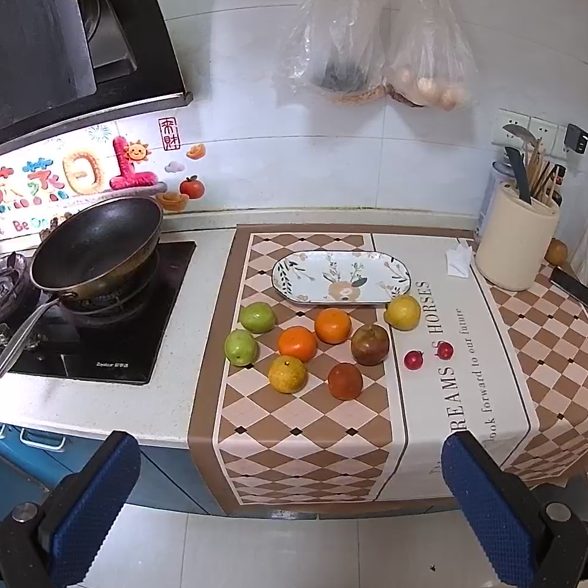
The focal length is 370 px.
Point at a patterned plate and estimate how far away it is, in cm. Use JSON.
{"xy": [341, 277], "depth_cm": 74.7}
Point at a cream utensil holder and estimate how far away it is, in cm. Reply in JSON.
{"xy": [516, 242], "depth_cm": 63.6}
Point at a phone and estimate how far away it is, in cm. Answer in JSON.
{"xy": [576, 289], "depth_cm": 70.0}
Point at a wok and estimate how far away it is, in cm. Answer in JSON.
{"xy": [95, 251], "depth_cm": 74.9}
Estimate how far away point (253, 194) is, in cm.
84.2
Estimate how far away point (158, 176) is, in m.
0.799
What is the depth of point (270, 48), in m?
0.574
